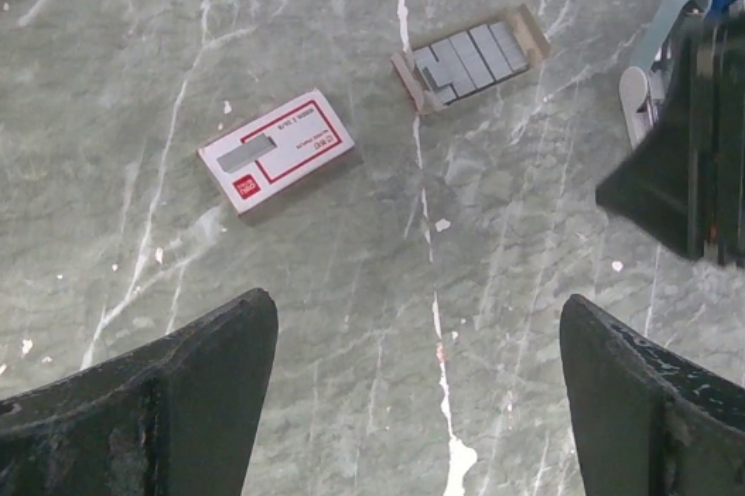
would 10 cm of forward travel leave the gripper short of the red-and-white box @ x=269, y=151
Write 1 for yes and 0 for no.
1

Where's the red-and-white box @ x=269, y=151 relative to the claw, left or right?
left

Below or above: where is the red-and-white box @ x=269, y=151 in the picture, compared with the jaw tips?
above

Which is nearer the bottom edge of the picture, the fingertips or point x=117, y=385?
point x=117, y=385

